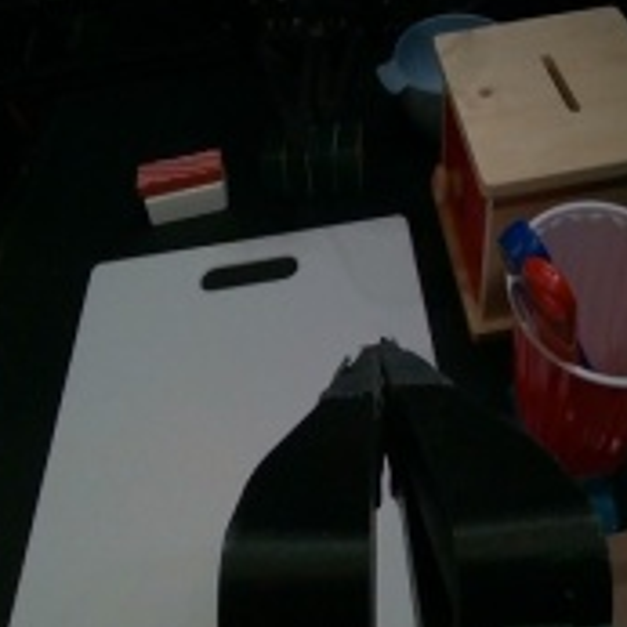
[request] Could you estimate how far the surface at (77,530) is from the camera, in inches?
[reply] Around 15.0 inches.
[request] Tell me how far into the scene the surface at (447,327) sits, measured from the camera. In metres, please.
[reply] Estimated at 0.427 metres.
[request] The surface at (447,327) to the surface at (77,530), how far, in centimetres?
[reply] The distance is about 27.7 centimetres.
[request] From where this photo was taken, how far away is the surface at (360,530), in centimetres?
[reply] Approximately 7.5 centimetres.
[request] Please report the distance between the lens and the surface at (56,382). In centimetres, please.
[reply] The depth is 45.8 centimetres.
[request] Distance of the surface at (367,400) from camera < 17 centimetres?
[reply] yes
